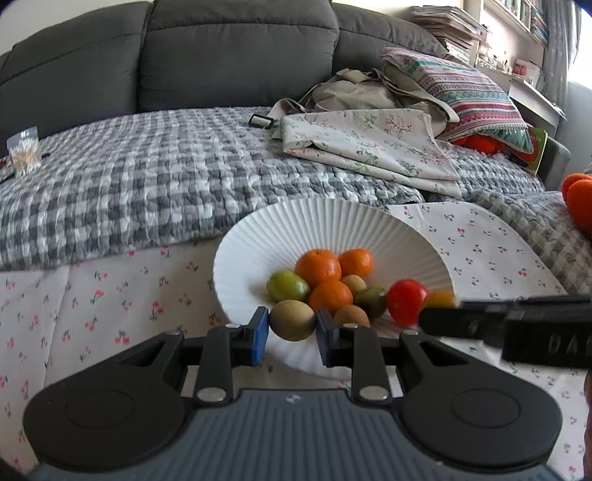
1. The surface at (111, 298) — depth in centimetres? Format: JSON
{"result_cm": 22.5}
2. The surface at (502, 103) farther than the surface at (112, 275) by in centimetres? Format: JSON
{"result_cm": 22.6}
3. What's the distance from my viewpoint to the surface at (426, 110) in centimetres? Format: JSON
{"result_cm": 47.8}
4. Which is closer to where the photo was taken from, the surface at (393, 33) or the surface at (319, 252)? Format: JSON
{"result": "surface at (319, 252)"}
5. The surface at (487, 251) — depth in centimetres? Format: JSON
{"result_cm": 30.6}
